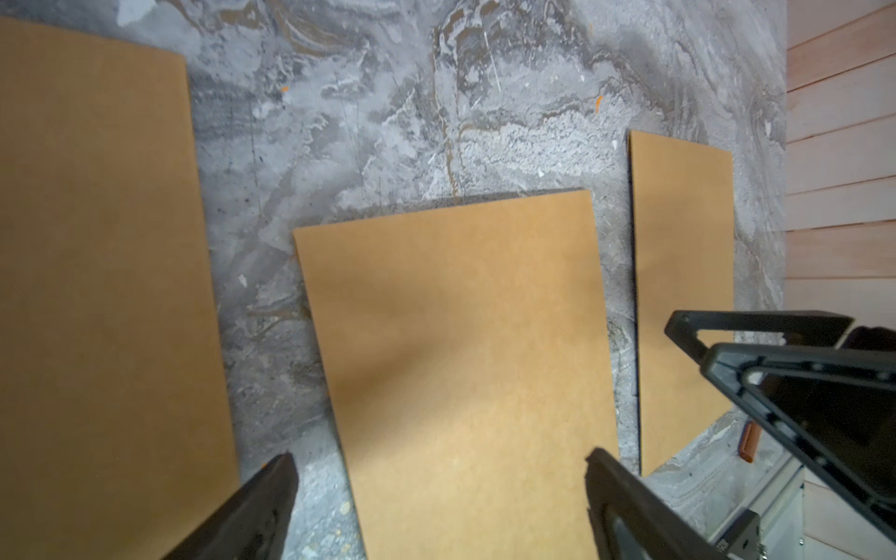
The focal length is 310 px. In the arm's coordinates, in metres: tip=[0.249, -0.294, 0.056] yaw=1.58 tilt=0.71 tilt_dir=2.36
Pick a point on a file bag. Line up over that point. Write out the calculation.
File bag: at (461, 339)
Going straight down, the gripper lands at: (389, 417)
Offset right in the image ≈ 0.035 m
Offset up in the image ≈ 0.027 m
Image right, in the arm's axes = (cos(yaw), sin(yaw)) = (cos(1.58), sin(1.58)) = (-0.009, 1.000)
Image up, in the arm's axes = (-sin(yaw), cos(yaw)) = (-1.000, -0.009)
Move = offset right × image right + offset up × image up = 0.035 × (-0.009, 1.000) + 0.027 × (-1.000, -0.009) = (-0.027, 0.035) m
New position = tip + move = (0.249, -0.294) + (-0.027, 0.035) = (0.222, -0.259) m
Length of the move = √((-0.027)² + 0.035²) = 0.044 m
Lined up before the move (within 0.02 m)? 0.044 ≥ 0.02, so no
